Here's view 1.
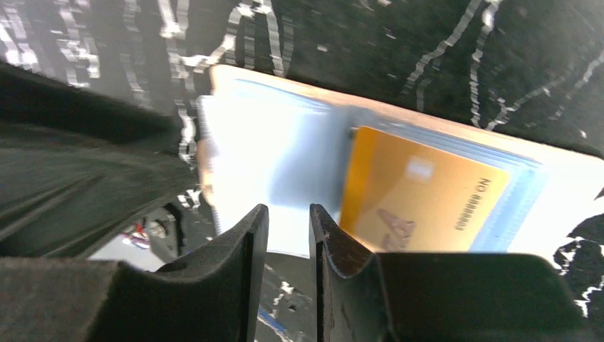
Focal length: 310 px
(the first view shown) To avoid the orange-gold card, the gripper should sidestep left.
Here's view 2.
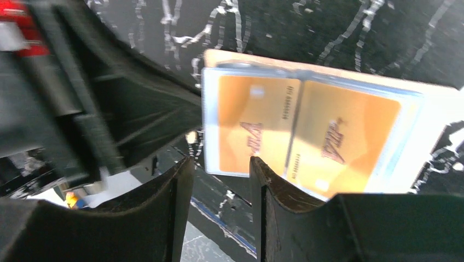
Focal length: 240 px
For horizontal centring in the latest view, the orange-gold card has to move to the left.
